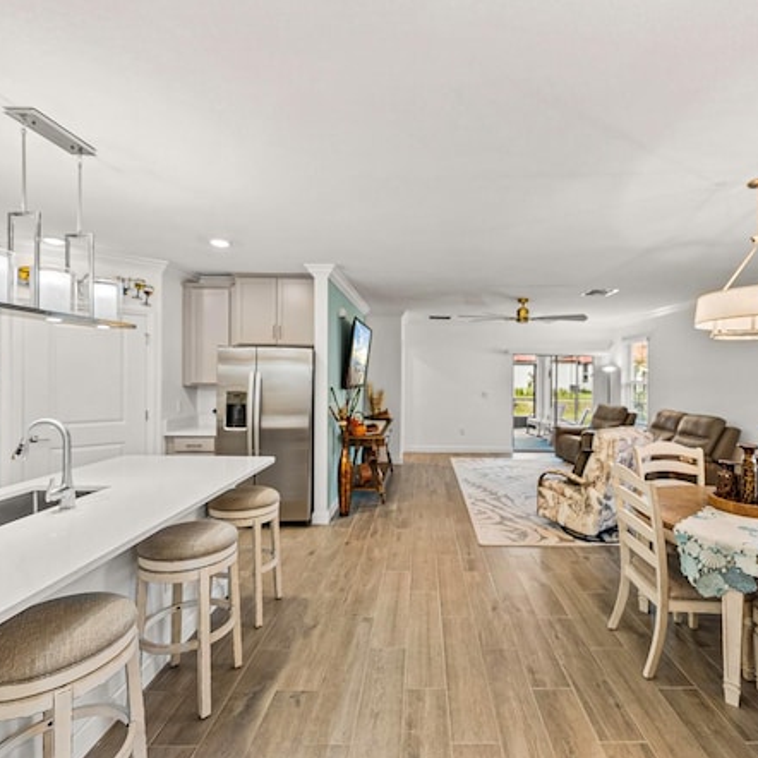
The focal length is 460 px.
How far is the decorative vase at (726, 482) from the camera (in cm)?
255.9
